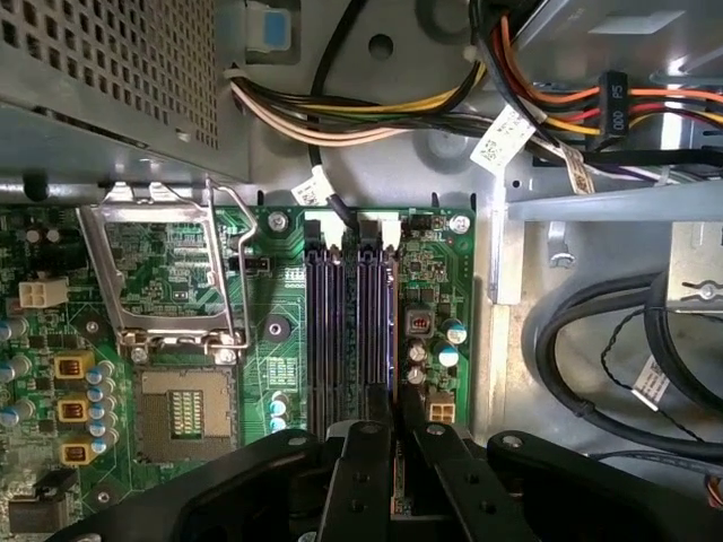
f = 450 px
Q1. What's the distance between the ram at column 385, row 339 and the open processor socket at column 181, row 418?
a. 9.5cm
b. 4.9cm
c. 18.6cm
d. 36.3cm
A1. a

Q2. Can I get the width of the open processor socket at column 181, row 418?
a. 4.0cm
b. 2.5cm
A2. a

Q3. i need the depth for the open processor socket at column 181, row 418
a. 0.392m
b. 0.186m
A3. b

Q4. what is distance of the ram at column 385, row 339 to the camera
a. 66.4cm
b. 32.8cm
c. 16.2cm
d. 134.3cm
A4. c

